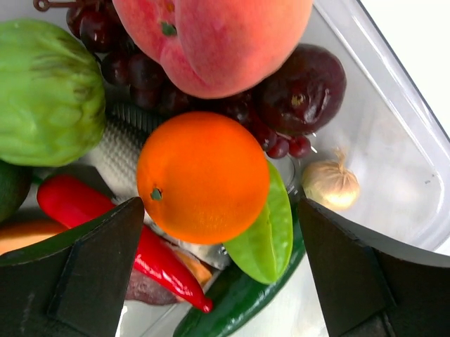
For reaching the red chili, does the dark green cucumber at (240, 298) go up or down in the picture? up
Would moving the gripper ahead by 1.2 cm leave its fingertips short of the red chili? True or false? true
Imagine someone sliding the dark green cucumber over to the red chili. Right or left, in the image? left
